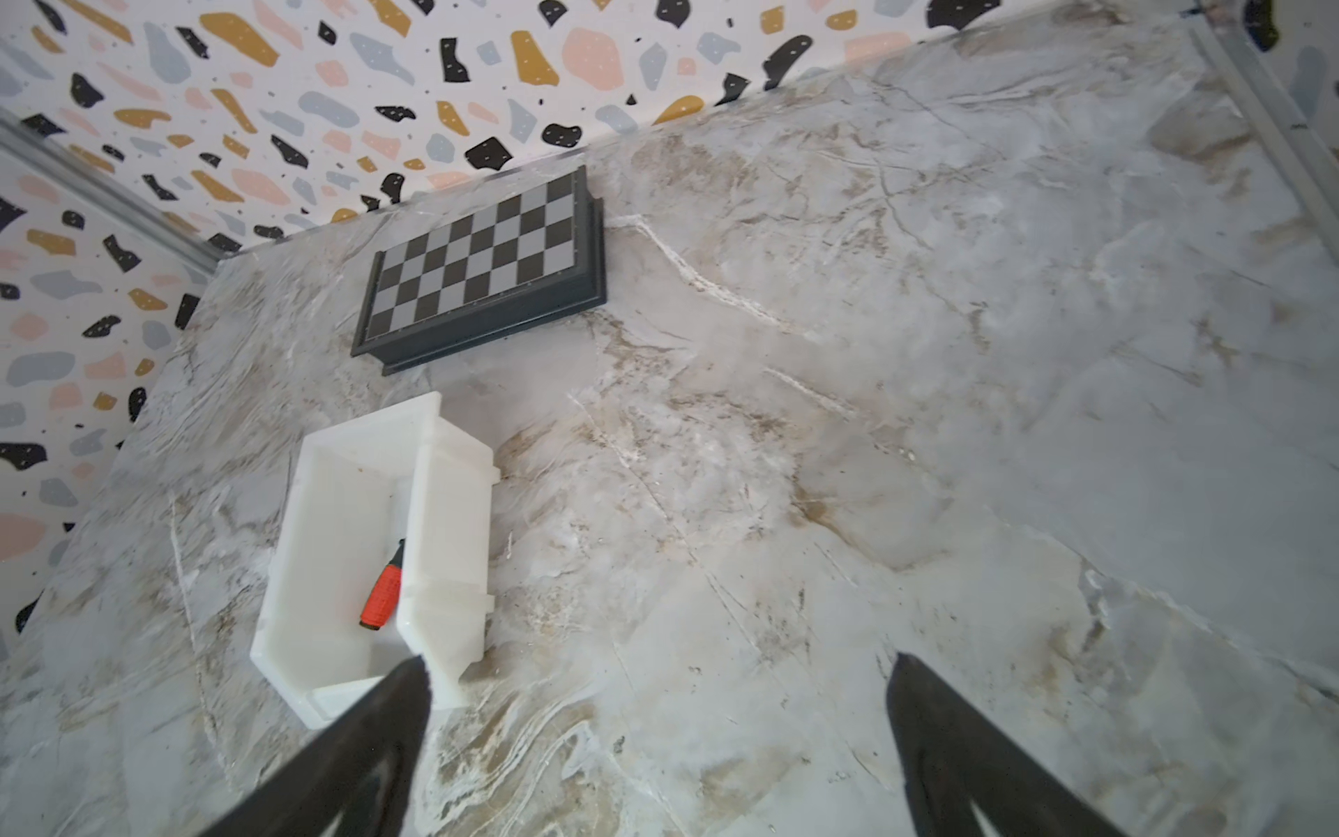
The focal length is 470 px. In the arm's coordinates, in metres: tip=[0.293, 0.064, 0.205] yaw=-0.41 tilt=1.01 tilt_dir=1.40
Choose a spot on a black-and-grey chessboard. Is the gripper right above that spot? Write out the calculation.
Black-and-grey chessboard: at (499, 271)
Spot straight below the gripper: (778, 684)
Error right in the picture ≈ -0.198 m
Error up in the picture ≈ 0.300 m
Picture right, in the arm's axes = (cos(yaw), sin(yaw)) = (cos(-0.41), sin(-0.41)) = (0.917, -0.399)
Picture up, in the arm's axes = (-sin(yaw), cos(yaw)) = (0.399, 0.917)
Move = error right × picture right + error up × picture up = -0.198 × (0.917, -0.399) + 0.300 × (0.399, 0.917) = (-0.062, 0.354) m
Goal = tip + move = (0.293, 0.064) + (-0.062, 0.354) = (0.231, 0.418) m
Length of the move = √((-0.062)² + 0.354²) = 0.359 m
Lined up (within 0.02 m)? 0.359 ≥ 0.02, so no
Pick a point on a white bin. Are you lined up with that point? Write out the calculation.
White bin: at (392, 478)
Spot straight below the gripper: (778, 684)
Error right in the picture ≈ -0.300 m
Error up in the picture ≈ 0.146 m
Picture right, in the arm's axes = (cos(yaw), sin(yaw)) = (cos(-0.41), sin(-0.41)) = (0.917, -0.399)
Picture up, in the arm's axes = (-sin(yaw), cos(yaw)) = (0.399, 0.917)
Move = error right × picture right + error up × picture up = -0.300 × (0.917, -0.399) + 0.146 × (0.399, 0.917) = (-0.217, 0.254) m
Goal = tip + move = (0.293, 0.064) + (-0.217, 0.254) = (0.076, 0.318) m
Length of the move = √((-0.217)² + 0.254²) = 0.334 m
Lined up (within 0.02 m)? 0.334 ≥ 0.02, so no
